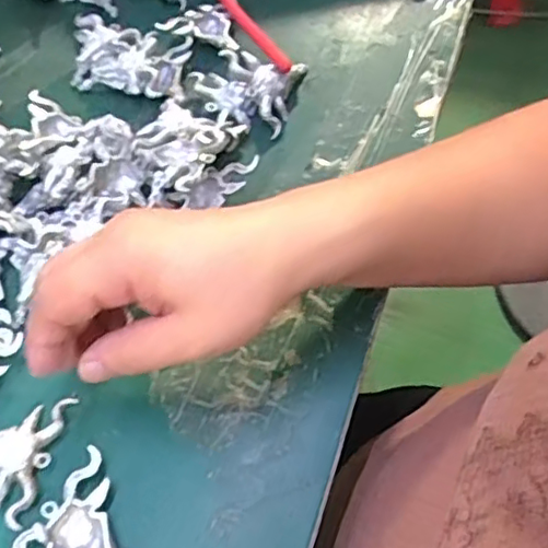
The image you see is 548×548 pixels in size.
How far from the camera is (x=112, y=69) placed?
0.427m

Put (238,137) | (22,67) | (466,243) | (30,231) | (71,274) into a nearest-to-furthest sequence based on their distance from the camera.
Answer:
(71,274)
(466,243)
(30,231)
(238,137)
(22,67)

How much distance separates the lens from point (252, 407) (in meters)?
0.333

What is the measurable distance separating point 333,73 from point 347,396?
22.1 cm

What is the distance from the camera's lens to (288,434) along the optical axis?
0.327 meters

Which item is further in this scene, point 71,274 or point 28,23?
point 28,23

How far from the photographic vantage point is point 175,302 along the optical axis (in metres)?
0.265

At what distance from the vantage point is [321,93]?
43.4 cm

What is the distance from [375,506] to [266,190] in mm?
185

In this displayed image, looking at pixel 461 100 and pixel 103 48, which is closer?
pixel 103 48

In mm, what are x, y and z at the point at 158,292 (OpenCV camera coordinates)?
(-46, 7, 264)

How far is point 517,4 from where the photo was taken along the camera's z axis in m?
1.531

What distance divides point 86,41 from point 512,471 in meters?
0.385

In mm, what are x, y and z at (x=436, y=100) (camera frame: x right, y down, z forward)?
(105, -112, 428)

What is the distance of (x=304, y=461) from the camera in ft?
1.056

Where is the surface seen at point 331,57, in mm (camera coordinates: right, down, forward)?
(39, -145, 446)

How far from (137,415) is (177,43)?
24.5cm

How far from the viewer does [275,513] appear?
0.310 m

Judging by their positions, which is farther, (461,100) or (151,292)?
(461,100)

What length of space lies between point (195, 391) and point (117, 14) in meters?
0.287

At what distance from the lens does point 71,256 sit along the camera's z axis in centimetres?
26.8

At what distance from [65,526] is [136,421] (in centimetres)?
5.7

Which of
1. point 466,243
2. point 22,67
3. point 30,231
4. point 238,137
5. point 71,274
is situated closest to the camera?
point 71,274
